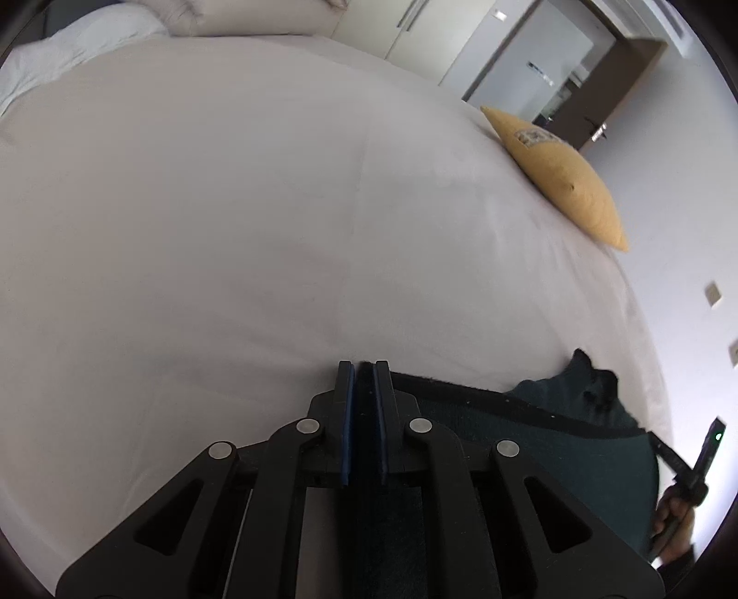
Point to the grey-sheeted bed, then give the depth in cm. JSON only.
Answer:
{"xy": [230, 230], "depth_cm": 14.2}

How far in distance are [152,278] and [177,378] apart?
5.0cm

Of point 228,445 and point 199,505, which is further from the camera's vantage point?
point 228,445

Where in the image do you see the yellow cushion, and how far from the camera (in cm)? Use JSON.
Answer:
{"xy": [558, 172], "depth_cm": 44.4}

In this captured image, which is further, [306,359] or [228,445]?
[306,359]

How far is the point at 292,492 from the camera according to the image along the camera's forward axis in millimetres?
50

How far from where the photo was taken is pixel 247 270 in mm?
134

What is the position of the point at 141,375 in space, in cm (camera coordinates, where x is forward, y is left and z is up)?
(8.8, 8.9, -3.2)

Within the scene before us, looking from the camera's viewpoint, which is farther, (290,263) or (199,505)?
(290,263)

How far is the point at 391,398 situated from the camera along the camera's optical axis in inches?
3.65

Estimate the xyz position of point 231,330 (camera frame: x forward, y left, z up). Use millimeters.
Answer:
(116, 56, -14)

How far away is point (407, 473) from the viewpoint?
0.201 ft

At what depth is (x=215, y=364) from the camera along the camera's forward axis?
0.348 feet

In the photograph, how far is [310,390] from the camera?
0.394 feet

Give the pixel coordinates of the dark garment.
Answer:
(530,443)

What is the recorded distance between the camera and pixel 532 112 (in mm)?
2553

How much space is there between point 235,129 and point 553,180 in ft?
1.945

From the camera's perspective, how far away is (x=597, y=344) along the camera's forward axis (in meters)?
0.258

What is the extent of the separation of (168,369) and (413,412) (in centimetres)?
9.7

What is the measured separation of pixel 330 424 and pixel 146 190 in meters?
0.170
